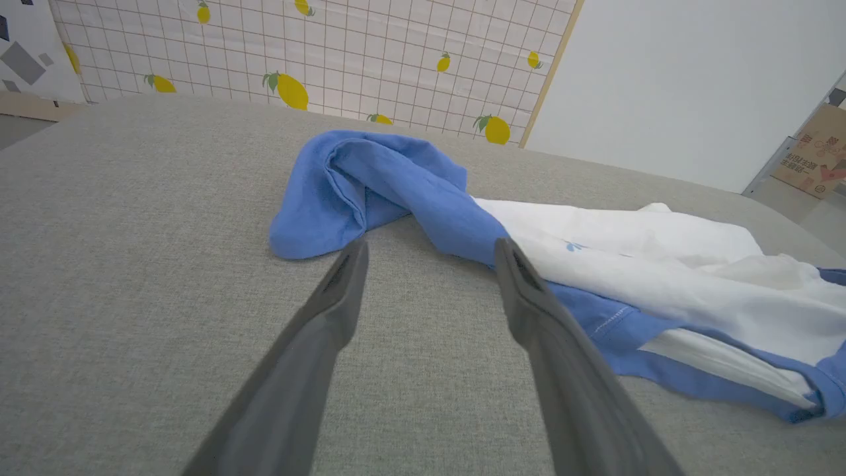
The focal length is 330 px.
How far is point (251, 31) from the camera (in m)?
0.785
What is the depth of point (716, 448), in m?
0.179
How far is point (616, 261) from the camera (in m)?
0.214
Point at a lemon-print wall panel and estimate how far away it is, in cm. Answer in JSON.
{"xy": [297, 52], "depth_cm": 82.1}
